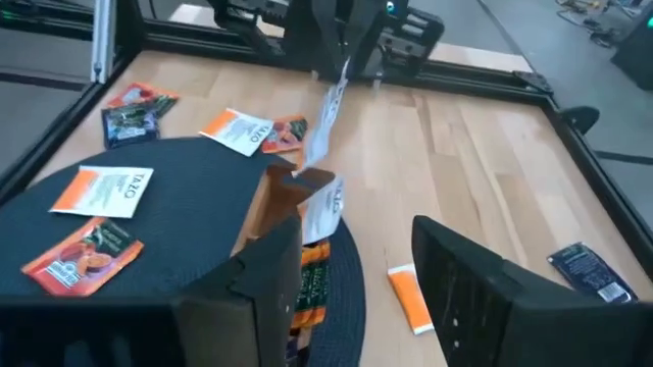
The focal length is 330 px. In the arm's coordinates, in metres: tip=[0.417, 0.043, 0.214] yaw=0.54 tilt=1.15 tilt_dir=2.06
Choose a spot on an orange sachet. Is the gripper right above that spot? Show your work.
Orange sachet: at (402, 275)
Going straight down, the gripper lands: below the image
Error right in the image ≈ 0.094 m
Error up in the image ≈ 0.110 m
Image right, in the arm's axes = (cos(yaw), sin(yaw)) = (cos(0.54), sin(0.54)) = (0.858, 0.514)
Image up, in the arm's axes = (-sin(yaw), cos(yaw)) = (-0.514, 0.858)
Move = error right × image right + error up × image up = 0.094 × (0.858, 0.514) + 0.110 × (-0.514, 0.858) = (0.024, 0.143) m
New position = tip + move = (0.417, 0.043) + (0.024, 0.143) = (0.441, 0.186) m
Length of the move = √(0.024² + 0.143²) = 0.145 m
Lined up (within 0.02 m)? 0.145 ≥ 0.02, so no
